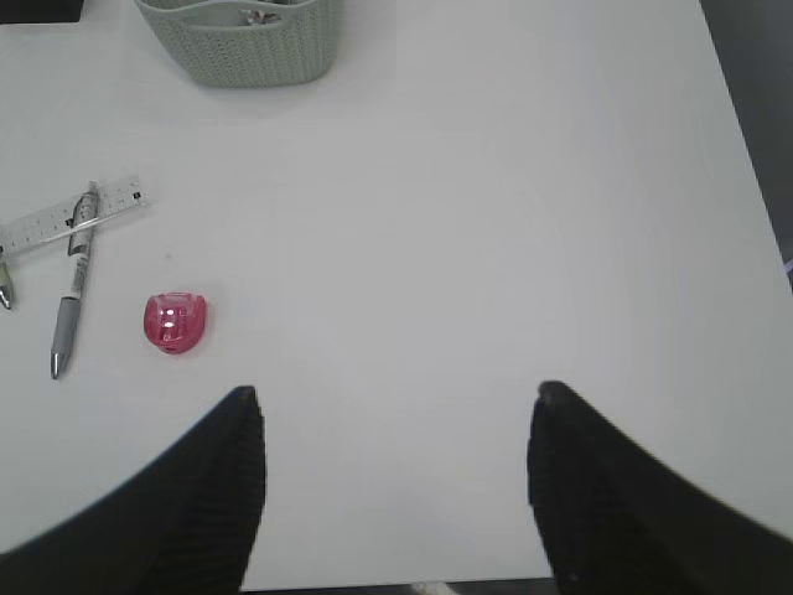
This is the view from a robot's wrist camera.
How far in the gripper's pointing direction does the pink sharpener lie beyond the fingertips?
Around 26.2cm forward.

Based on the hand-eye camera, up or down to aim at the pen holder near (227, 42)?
It has to go up to point at the pen holder near (227, 42).

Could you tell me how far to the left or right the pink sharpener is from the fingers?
For the pink sharpener: 14.0cm left.

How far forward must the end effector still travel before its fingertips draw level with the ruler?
32.8cm ahead.

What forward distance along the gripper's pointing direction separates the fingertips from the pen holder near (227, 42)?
37.5cm ahead.

